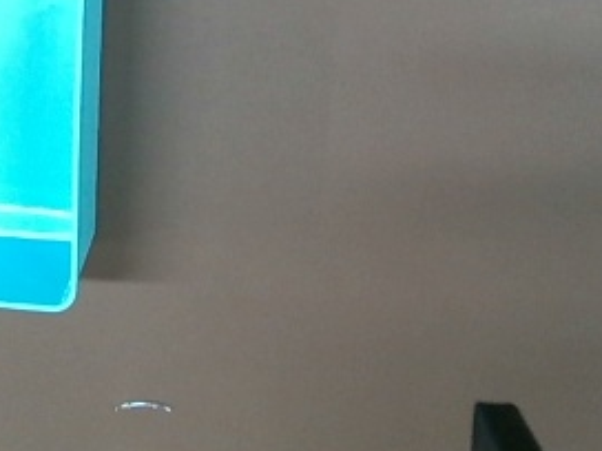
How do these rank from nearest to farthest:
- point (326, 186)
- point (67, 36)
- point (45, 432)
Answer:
1. point (67, 36)
2. point (326, 186)
3. point (45, 432)

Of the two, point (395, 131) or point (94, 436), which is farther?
point (94, 436)

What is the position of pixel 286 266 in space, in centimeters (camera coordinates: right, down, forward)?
(-1.1, 2.9, 63.6)

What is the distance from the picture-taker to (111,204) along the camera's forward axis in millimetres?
618

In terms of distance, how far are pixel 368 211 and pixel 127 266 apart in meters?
0.181

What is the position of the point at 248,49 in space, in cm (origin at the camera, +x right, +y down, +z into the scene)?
(-3.7, -12.3, 58.9)

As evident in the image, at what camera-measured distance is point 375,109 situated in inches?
23.76

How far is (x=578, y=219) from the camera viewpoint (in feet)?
2.073

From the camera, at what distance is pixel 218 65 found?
591mm

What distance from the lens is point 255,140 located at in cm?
60.7

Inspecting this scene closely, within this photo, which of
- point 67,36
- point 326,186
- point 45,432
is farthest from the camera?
point 45,432

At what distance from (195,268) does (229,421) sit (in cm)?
12.4

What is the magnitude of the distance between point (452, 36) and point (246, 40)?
0.143m

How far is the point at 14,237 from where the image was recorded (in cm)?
61.8

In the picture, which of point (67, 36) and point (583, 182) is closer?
point (67, 36)

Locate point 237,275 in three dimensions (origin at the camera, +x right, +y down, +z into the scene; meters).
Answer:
(-0.047, 0.035, 0.637)

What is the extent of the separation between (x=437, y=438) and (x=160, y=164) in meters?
0.297

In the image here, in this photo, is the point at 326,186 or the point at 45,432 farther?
the point at 45,432

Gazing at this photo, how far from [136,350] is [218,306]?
7.1 centimetres

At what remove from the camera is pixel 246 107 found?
600 mm

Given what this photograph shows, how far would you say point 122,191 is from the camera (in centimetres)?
61.5

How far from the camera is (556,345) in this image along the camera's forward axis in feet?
2.166

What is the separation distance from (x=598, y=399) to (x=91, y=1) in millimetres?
472
